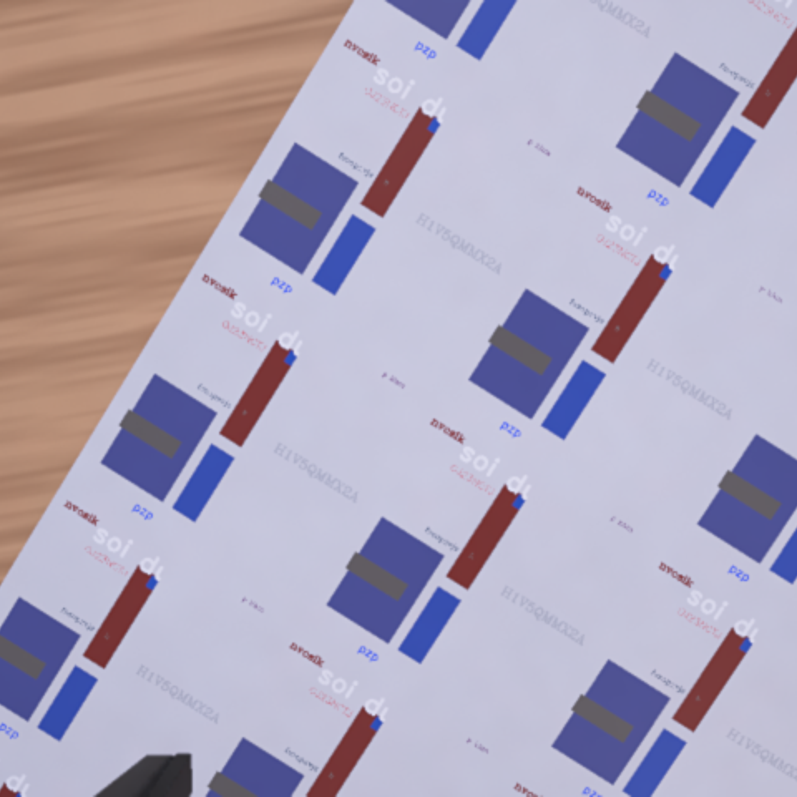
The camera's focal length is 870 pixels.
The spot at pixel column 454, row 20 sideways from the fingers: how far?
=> Left: 17 millimeters.
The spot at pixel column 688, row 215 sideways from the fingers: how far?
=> Right: 39 millimeters.
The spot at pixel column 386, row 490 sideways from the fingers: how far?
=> Left: 34 millimeters.
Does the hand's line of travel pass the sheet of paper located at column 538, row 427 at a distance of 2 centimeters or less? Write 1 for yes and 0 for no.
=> 0
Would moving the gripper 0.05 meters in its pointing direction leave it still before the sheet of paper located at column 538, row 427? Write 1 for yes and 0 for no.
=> 1
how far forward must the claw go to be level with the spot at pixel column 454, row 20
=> Around 112 millimeters.
